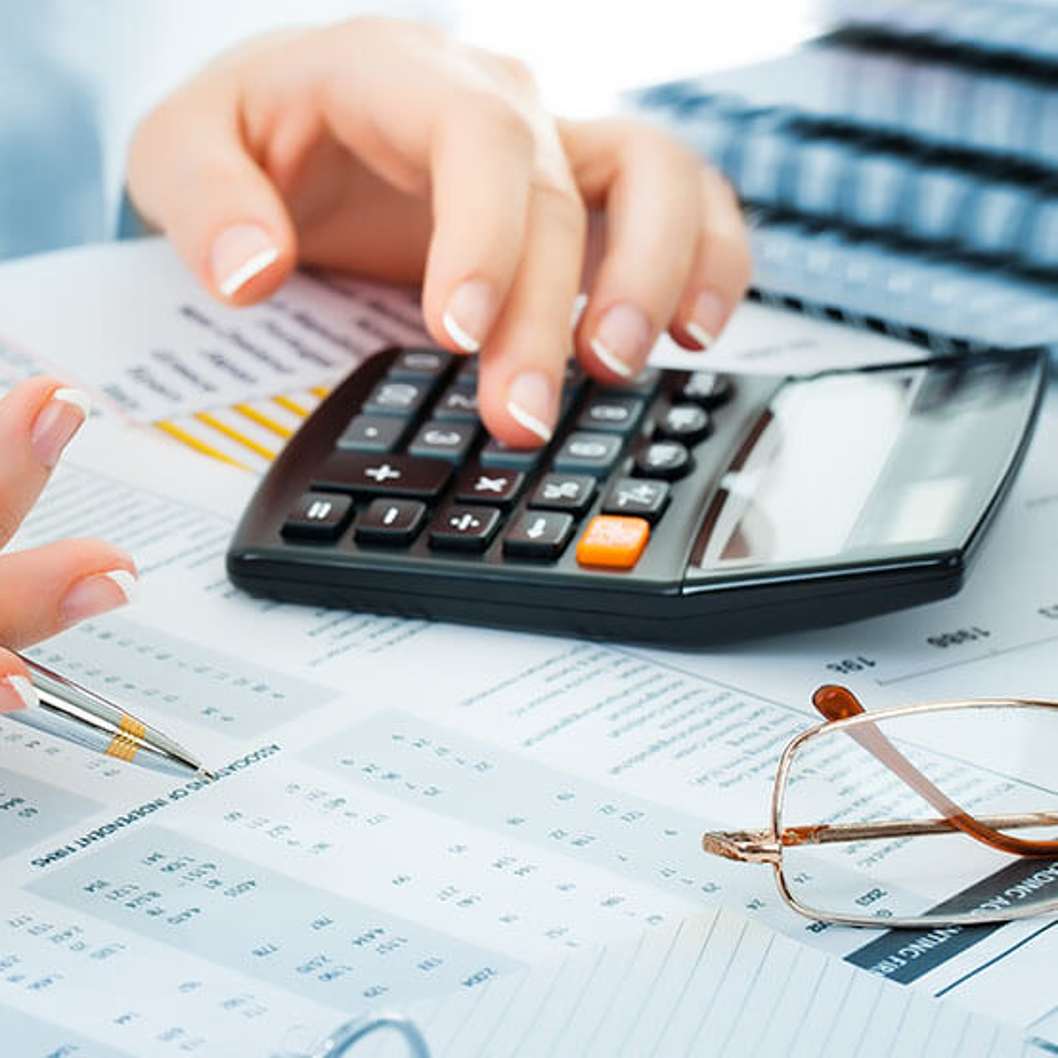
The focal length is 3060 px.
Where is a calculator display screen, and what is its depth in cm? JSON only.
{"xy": [861, 467], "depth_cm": 56.7}
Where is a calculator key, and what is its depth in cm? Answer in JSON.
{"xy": [383, 475], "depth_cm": 58.0}
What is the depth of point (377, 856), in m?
0.485
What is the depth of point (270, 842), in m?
0.488
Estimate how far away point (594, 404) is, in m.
0.606
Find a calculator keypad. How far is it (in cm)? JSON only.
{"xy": [500, 483], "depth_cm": 57.4}
